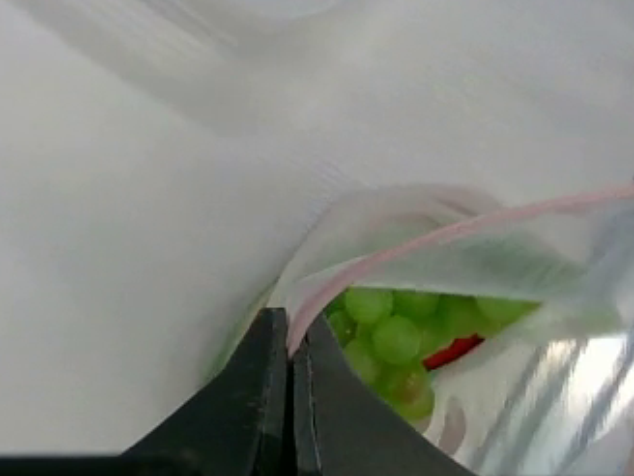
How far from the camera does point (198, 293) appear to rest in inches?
17.08

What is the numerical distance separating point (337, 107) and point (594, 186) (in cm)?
17.0

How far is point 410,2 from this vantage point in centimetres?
49.0

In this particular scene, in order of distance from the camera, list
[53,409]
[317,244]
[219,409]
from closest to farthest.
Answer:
1. [219,409]
2. [53,409]
3. [317,244]

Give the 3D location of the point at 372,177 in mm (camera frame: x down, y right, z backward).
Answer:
(-37, 33, -463)

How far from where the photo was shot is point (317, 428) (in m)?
0.088

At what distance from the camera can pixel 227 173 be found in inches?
17.74

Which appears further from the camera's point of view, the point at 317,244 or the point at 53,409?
the point at 317,244

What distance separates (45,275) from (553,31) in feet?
1.168

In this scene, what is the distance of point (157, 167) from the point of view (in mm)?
446

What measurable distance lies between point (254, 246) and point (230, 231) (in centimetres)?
1.6

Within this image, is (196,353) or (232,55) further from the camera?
(232,55)

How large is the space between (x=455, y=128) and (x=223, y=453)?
419 mm

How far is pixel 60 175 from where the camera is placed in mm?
437

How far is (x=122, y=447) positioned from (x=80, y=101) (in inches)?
8.01

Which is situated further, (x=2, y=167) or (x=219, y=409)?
(x=2, y=167)

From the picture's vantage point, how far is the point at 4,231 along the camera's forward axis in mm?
426

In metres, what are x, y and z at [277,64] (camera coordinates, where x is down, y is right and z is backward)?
(-0.108, -0.025, -0.469)

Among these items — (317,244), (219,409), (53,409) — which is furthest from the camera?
(317,244)

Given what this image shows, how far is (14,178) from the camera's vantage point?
432mm

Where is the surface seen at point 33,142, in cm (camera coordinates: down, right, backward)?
(-5.7, -16.8, -43.8)

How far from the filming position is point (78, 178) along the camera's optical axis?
438mm

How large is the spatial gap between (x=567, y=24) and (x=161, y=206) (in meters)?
0.291
